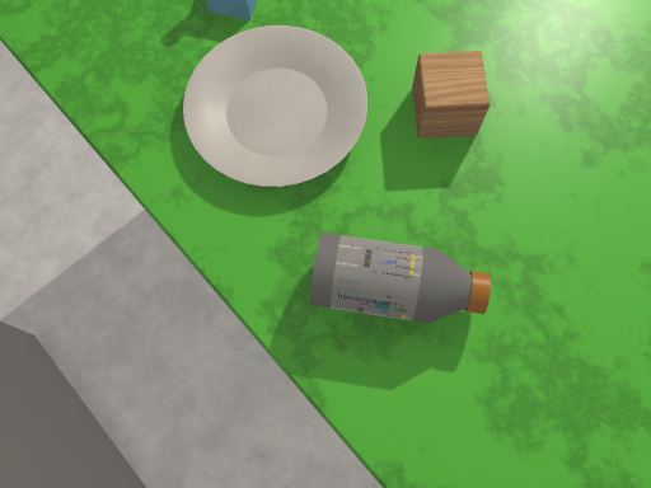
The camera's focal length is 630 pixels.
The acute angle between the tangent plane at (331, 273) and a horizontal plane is 21°.
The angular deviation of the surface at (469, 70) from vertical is 90°.
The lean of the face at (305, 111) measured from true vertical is 90°.
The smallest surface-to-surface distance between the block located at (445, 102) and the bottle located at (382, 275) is 0.106 m.
